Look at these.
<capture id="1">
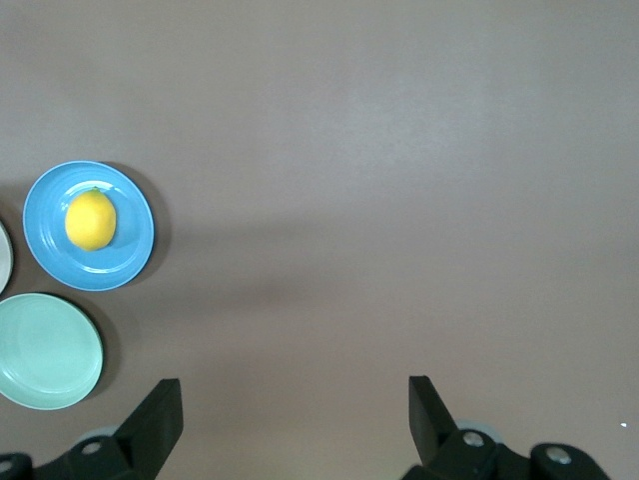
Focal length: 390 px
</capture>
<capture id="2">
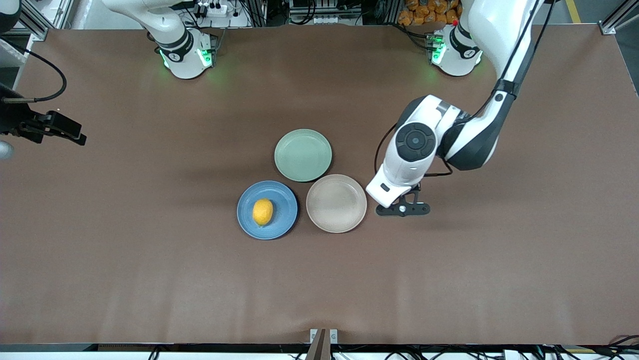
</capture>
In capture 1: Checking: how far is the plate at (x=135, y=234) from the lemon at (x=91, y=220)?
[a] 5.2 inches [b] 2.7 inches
[b] 2.7 inches

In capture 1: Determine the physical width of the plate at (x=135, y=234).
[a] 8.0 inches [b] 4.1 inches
[a] 8.0 inches

